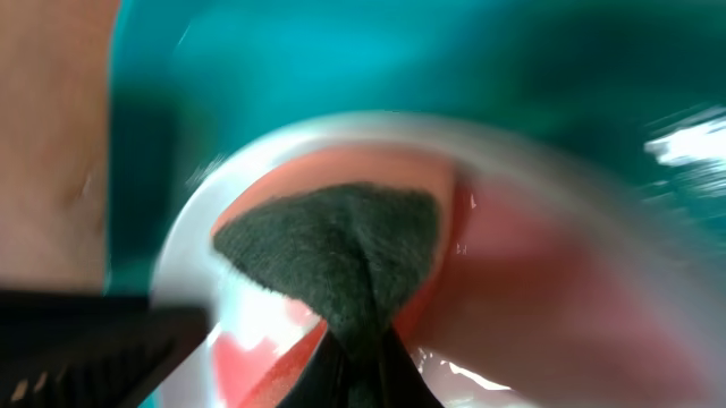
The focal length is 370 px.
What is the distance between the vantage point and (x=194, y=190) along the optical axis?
149mm

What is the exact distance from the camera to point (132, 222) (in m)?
0.163

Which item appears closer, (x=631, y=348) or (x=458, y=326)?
(x=631, y=348)

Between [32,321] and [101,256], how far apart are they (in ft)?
0.366

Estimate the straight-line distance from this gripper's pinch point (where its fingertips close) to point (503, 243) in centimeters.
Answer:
4.6

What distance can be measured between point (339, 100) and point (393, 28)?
2.5 cm

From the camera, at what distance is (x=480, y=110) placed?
9.0 centimetres

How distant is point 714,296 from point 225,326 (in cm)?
15.0

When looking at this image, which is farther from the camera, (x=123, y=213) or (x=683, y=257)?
(x=123, y=213)

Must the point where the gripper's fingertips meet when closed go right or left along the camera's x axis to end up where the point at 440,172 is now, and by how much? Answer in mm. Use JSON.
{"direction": "right", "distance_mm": 23}

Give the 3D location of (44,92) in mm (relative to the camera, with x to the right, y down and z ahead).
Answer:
(-176, -61, 203)

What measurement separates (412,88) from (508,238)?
0.156 ft

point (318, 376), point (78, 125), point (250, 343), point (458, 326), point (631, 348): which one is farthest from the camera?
point (78, 125)

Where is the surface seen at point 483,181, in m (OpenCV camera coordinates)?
(0.034, -0.006, 0.100)

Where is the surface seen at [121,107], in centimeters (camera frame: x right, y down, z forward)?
(-9.5, -3.8, 14.6)

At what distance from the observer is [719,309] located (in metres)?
0.072

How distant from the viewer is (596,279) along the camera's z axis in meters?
0.088

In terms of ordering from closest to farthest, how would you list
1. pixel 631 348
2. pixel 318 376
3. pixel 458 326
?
1. pixel 318 376
2. pixel 631 348
3. pixel 458 326

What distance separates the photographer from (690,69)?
0.070m

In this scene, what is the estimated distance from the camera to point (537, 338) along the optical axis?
0.317 feet

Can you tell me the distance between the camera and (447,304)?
0.106m

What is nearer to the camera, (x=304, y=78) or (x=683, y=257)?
(x=683, y=257)

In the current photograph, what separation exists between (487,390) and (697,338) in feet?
0.164

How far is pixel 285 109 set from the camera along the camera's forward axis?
0.121 m

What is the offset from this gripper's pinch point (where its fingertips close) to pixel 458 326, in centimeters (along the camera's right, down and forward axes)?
(2.9, 0.1, 1.0)

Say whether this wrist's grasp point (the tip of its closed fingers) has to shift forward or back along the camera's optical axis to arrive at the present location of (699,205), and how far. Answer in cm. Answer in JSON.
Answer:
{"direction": "back", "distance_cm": 2.3}

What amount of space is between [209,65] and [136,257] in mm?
96
